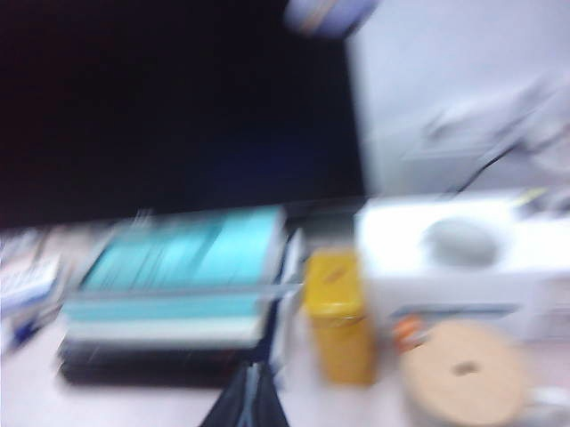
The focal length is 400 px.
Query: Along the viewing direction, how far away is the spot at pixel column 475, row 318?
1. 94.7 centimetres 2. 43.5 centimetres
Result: 2
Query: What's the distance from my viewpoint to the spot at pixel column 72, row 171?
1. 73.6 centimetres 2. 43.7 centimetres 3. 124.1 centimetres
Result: 2
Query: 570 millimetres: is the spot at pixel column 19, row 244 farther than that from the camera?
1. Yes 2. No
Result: 1
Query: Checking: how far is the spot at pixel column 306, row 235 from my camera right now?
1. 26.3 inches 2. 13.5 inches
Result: 1
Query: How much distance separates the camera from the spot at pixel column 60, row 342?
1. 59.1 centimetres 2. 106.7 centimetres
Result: 1
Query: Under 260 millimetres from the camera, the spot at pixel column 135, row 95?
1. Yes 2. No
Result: 2
